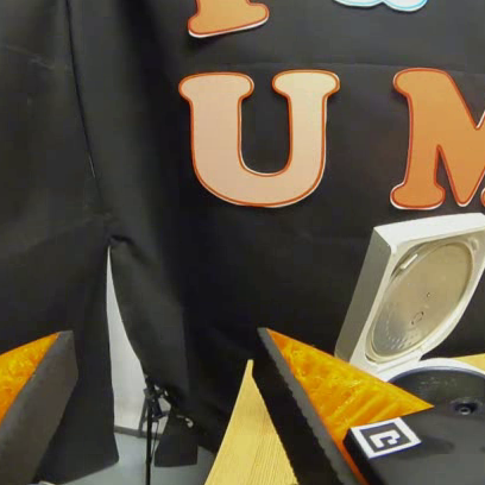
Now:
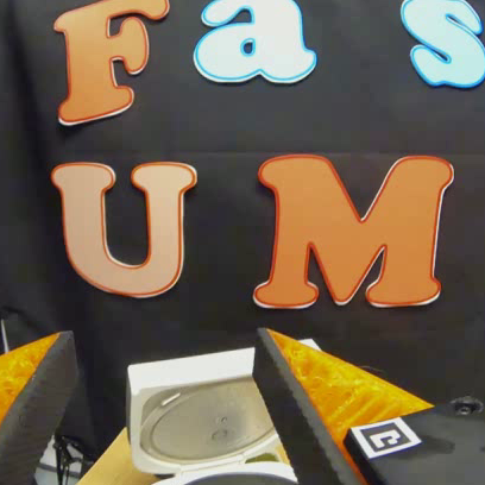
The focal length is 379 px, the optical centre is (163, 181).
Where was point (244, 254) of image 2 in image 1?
[377, 159]
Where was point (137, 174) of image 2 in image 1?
[279, 80]
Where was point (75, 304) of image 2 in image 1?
[191, 226]
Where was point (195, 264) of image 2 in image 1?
[333, 168]
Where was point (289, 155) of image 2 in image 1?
[417, 68]
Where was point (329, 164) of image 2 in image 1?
[449, 78]
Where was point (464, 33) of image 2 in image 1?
out of view
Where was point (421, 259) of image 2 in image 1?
out of view
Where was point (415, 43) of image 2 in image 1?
out of view
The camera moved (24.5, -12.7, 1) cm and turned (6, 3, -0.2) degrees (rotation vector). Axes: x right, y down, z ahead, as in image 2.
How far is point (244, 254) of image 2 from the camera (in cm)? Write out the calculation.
Match in image 1: (377, 159)
Lens distortion: too large to triangulate
Estimated depth ≈ 66.9 cm
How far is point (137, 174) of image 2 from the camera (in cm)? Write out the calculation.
Match in image 1: (279, 80)
Lens distortion: too large to triangulate
Estimated depth ≈ 74.8 cm
